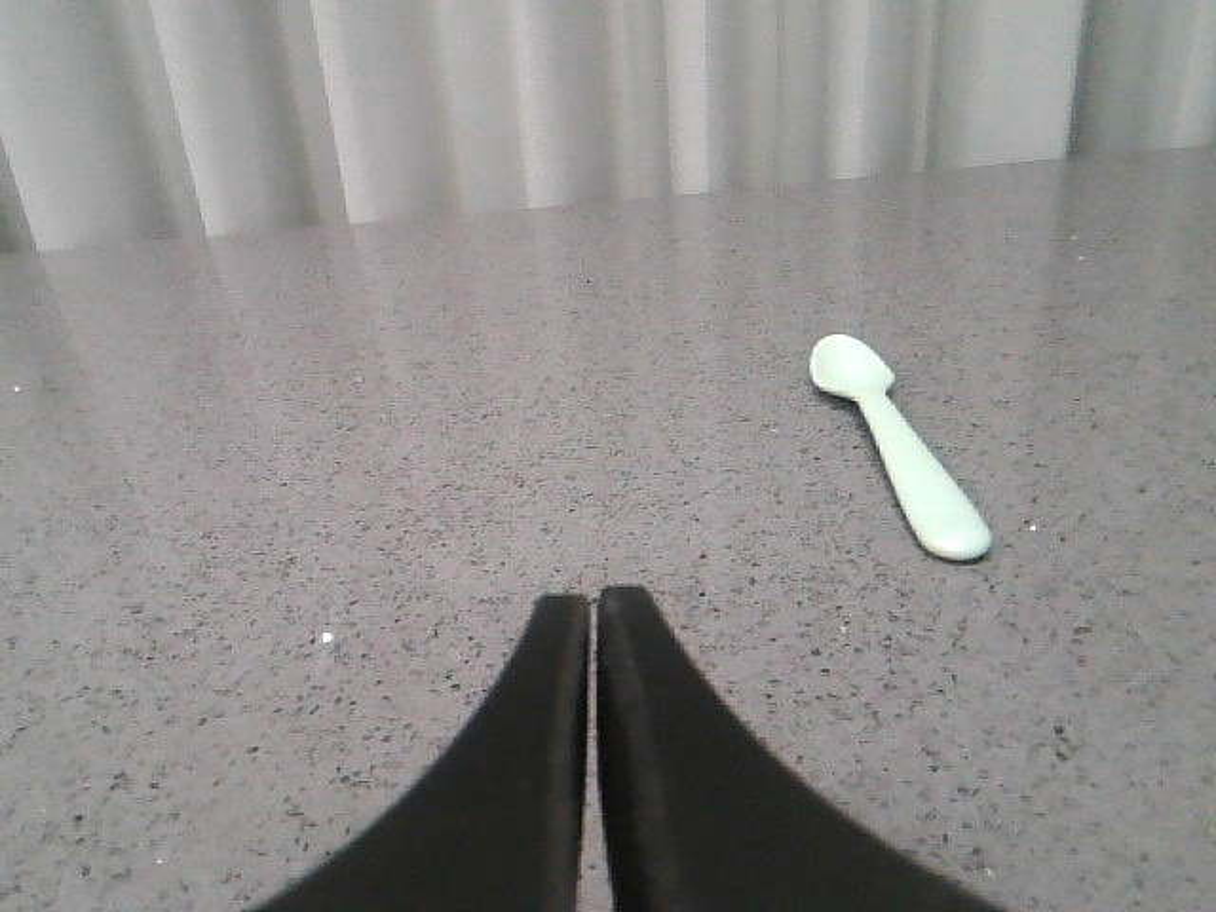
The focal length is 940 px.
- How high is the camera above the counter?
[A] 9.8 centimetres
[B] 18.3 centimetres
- [B]
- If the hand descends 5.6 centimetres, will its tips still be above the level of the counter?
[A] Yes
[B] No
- [A]
